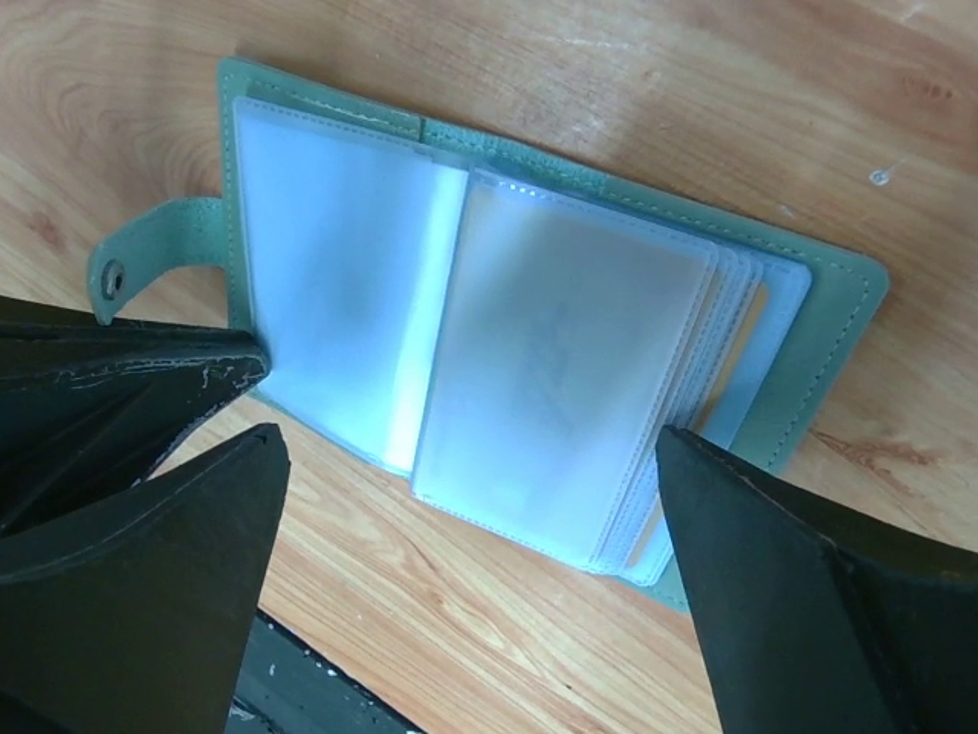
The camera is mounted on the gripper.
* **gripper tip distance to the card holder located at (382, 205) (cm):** 5.8
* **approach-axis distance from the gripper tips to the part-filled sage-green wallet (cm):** 2.4
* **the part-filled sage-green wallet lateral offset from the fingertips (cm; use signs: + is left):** -1.3
